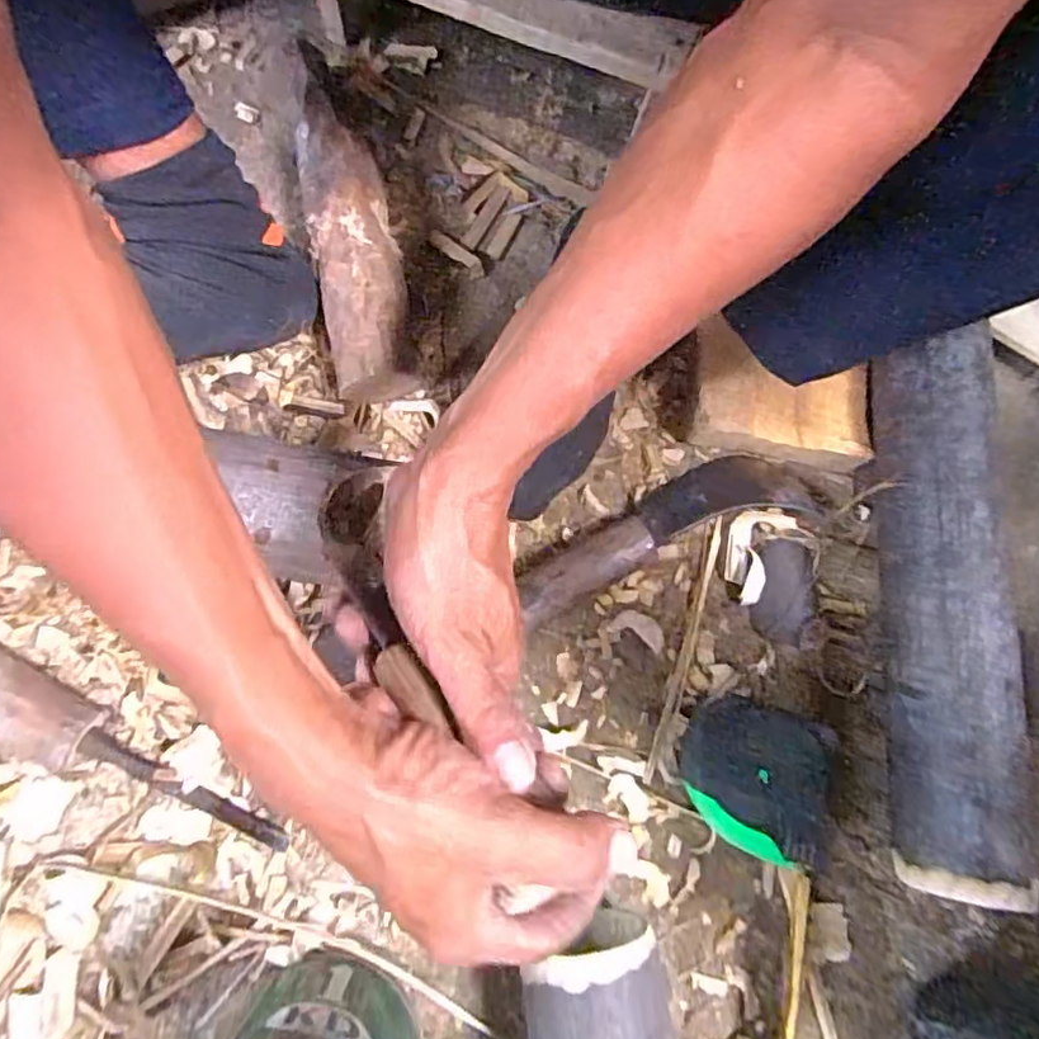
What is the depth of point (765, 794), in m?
0.407
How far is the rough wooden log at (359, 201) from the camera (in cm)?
52.2
